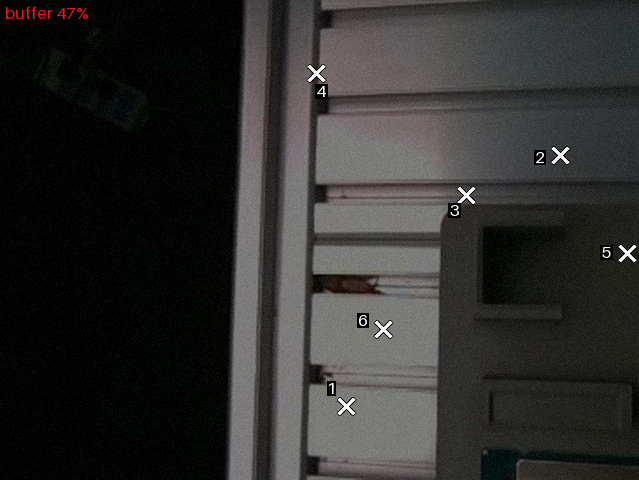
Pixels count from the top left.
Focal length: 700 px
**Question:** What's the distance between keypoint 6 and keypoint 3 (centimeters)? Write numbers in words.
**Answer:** seven centimetres

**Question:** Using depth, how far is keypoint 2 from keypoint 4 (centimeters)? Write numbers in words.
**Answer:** eleven centimetres

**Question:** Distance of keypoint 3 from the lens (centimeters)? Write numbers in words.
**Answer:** twenty-nine centimetres

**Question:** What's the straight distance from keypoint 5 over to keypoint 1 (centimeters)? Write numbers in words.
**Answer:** thirteen centimetres

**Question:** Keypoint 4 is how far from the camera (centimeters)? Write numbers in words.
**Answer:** thirty-one centimetres

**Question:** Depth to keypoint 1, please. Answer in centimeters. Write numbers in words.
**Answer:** twenty-nine centimetres

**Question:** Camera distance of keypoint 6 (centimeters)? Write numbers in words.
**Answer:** twenty-nine centimetres

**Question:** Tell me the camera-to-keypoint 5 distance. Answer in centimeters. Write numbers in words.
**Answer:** twenty-six centimetres

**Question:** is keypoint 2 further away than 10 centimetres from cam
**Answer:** yes

